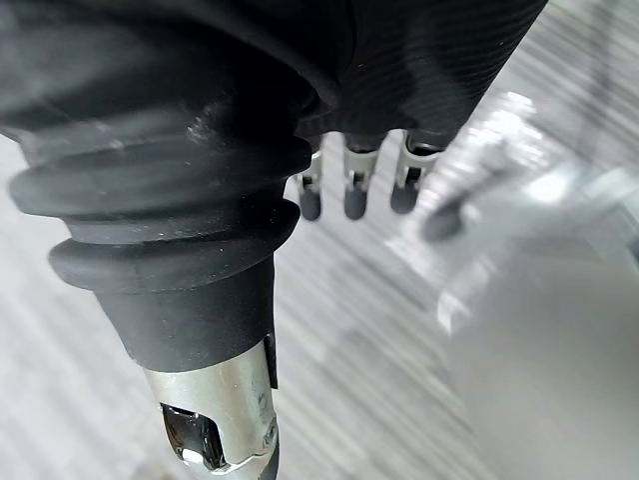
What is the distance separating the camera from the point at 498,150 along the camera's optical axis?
1.637ft

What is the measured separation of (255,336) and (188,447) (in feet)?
0.112

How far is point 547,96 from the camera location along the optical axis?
0.469m

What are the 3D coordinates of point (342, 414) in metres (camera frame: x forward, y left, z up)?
(0.683, -0.071, -0.368)

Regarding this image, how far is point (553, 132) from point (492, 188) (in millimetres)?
119

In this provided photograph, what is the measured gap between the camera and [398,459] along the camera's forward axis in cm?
66.9

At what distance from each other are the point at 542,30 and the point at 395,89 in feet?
1.891

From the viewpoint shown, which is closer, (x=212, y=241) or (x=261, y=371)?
(x=212, y=241)

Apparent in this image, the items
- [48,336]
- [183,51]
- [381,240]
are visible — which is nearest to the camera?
[183,51]

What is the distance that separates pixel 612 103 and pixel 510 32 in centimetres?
57.5

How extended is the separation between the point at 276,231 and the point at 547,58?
0.615m

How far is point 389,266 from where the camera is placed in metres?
0.578

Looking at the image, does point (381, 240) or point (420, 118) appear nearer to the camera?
point (420, 118)

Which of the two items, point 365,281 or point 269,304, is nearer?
point 269,304

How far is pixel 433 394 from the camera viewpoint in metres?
0.611

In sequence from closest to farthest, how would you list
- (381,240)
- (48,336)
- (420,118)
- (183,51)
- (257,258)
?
(183,51) < (257,258) < (420,118) < (381,240) < (48,336)

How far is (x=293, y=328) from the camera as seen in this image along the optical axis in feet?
2.188

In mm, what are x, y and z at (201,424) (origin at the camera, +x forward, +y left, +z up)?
(79, 29, -45)

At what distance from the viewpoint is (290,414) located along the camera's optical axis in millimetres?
727

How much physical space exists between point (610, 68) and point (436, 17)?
1.999ft

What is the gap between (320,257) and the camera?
61.2 centimetres

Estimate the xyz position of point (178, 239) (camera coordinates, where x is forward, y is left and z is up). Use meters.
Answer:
(0.061, 0.027, 0.003)

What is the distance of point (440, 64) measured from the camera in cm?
8.1
